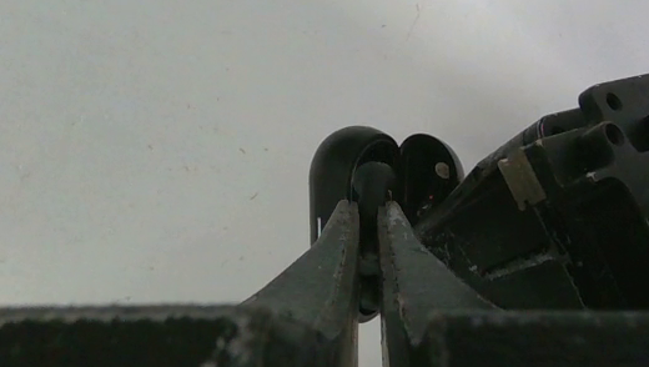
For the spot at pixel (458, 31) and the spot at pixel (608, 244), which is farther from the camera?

The spot at pixel (458, 31)

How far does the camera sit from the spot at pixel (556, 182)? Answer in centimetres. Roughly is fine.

~8 centimetres

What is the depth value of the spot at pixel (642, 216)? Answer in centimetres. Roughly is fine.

~8 centimetres

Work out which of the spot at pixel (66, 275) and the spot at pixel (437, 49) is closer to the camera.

The spot at pixel (66, 275)

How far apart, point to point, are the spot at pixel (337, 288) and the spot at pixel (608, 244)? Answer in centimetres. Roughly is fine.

~4 centimetres

